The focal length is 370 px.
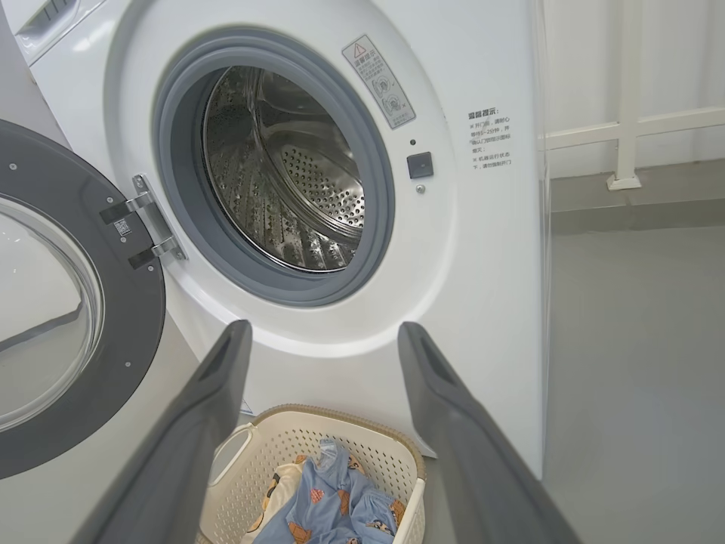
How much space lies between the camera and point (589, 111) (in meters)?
1.080

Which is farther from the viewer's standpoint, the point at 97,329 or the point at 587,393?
the point at 587,393

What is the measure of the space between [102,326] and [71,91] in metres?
0.316

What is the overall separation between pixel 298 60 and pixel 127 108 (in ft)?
0.874

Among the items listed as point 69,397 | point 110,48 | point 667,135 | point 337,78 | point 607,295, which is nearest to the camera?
point 337,78

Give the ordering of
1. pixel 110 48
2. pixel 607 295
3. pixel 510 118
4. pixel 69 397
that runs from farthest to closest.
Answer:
pixel 607 295 > pixel 69 397 > pixel 110 48 > pixel 510 118

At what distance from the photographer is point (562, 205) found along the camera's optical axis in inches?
43.81

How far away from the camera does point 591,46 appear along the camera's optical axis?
1012mm

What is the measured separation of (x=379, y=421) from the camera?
56.8 cm

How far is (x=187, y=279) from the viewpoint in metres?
0.585

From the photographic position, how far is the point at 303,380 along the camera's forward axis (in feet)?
1.920

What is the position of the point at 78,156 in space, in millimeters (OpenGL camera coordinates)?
(-376, 156, -457)

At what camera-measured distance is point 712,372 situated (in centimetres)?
63.1

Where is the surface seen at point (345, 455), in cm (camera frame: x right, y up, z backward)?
(-2.5, -27.0, -53.2)

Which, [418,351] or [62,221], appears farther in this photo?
[62,221]

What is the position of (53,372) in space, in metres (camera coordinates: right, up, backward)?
(-0.423, -0.136, -0.446)

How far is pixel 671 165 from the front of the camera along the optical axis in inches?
45.74

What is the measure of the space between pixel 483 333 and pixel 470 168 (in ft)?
0.581

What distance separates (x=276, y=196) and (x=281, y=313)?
34.5cm

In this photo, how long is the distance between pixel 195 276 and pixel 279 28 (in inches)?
15.08

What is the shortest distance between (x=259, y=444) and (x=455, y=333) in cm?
36.4

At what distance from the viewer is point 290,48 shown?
35.3 centimetres

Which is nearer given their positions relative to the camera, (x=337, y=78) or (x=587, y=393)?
(x=337, y=78)
